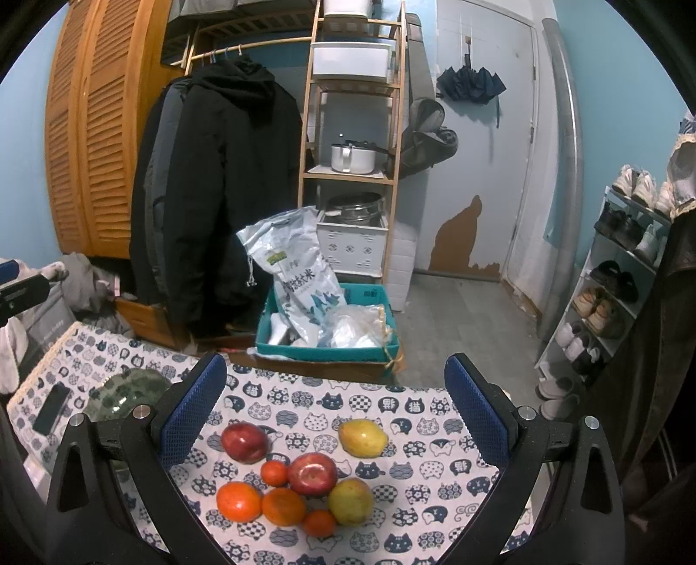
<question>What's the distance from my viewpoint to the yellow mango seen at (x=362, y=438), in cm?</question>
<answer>Roughly 35.8 centimeters from the viewpoint.</answer>
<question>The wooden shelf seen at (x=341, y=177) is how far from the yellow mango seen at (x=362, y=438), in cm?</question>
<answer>About 68.6 centimeters, straight-line.</answer>
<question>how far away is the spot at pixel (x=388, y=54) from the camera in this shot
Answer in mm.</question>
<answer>Roughly 531 millimeters from the viewpoint.</answer>
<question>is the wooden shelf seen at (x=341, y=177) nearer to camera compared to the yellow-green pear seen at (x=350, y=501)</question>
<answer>no</answer>
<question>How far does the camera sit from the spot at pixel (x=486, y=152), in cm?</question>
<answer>About 130.2 centimeters.</answer>
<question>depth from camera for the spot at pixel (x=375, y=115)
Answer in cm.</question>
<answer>That's 90.6 centimeters.</answer>
